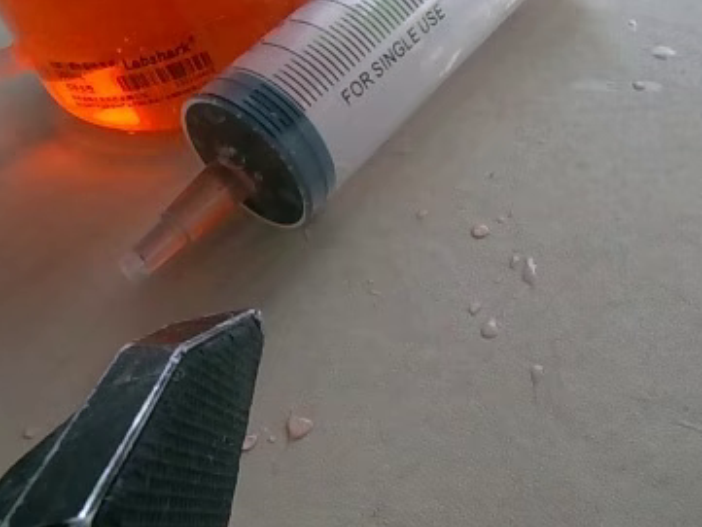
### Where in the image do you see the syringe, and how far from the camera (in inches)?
(395, 30), 8.1 in

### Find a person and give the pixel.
not visible

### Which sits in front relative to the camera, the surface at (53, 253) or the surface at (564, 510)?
the surface at (564, 510)

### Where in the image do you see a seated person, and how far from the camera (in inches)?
no seated person in view

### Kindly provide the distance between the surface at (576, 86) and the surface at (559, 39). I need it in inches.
1.0 in

